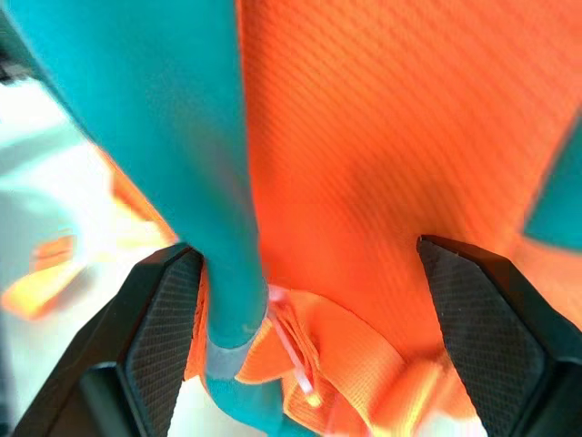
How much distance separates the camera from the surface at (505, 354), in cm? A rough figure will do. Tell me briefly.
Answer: The range from the camera to the surface at (505, 354) is 7 cm.
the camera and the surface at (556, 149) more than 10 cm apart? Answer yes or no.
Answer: No.
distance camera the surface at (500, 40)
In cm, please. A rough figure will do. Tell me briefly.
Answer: Along the camera's viewing axis, the surface at (500, 40) is 6 cm out.
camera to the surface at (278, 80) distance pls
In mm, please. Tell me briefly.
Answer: From the viewpoint of this photo, the surface at (278, 80) is 89 mm away.
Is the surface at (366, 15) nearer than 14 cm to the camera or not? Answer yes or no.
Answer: Yes.
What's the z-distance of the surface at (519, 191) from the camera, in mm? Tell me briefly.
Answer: The distance between the lens and the surface at (519, 191) is 78 mm.
